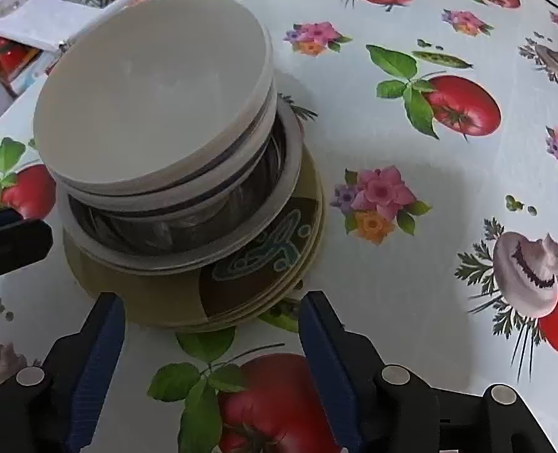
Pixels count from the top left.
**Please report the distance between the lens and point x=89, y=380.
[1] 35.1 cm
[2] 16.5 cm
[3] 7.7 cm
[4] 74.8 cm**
[3]

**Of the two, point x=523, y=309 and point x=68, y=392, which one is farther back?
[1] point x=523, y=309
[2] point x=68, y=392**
[1]

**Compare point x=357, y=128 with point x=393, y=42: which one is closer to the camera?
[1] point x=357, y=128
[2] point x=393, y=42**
[1]

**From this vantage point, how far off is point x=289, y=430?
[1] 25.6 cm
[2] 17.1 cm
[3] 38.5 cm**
[2]

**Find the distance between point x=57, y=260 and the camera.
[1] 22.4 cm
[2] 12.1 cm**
[1]

